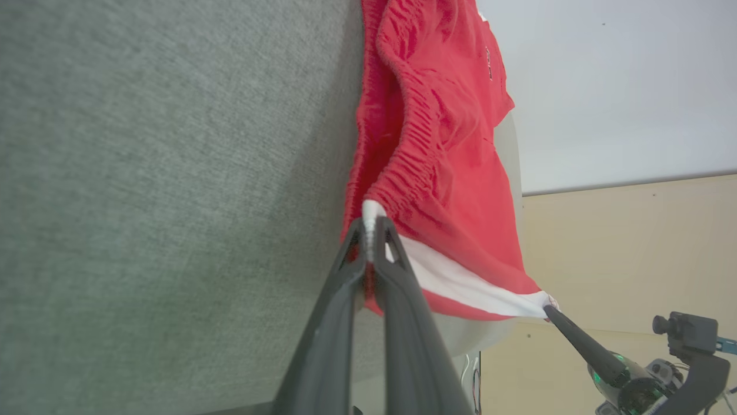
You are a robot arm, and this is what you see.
Question: what is distance of pixel 120,125 to the camera
Answer: Approximately 8.2 centimeters

Question: By how much does the camera's distance to pixel 535,143 exceed its distance to pixel 273,102?
Answer: Approximately 82.5 centimeters

Question: Need the farther of pixel 94,381 and pixel 272,183 from the camera.
Answer: Pixel 272,183

Question: Camera distance of pixel 134,369?
Answer: Approximately 8.3 centimeters

Question: Give me the range from the camera to pixel 227,398.
Answer: Approximately 10.7 centimeters

Question: How far apart are pixel 120,125 and pixel 535,143 in real space, point to point?
Answer: Approximately 108.9 centimeters

Question: What distance is there between pixel 273,102 and pixel 134,369?
Answer: Approximately 11.0 centimeters

Question: Measure the straight-line distance from pixel 94,381 to pixel 227,398.
Answer: Approximately 4.8 centimeters

